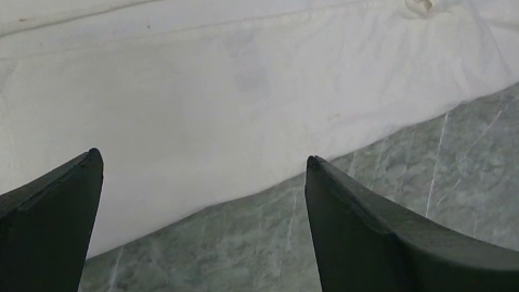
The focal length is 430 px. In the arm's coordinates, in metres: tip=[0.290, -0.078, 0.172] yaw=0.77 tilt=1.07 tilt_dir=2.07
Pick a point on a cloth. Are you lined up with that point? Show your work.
Cloth: pixel (215, 28)
Going straight down, the gripper lands at: (113, 164)
Error right in the image ≈ 0.073 m
Error up in the image ≈ 0.105 m
Image right, in the arm's axes = (cos(yaw), sin(yaw)) = (cos(0.77), sin(0.77)) = (0.718, 0.696)
Image up, in the arm's axes = (-sin(yaw), cos(yaw)) = (-0.696, 0.718)
Move = error right × image right + error up × image up = 0.073 × (0.718, 0.696) + 0.105 × (-0.696, 0.718) = (-0.021, 0.126) m
New position = tip + move = (0.290, -0.078) + (-0.021, 0.126) = (0.269, 0.048) m
Length of the move = √((-0.021)² + 0.126²) = 0.128 m
Lined up (within 0.02 m)? 0.128 ≥ 0.02, so no
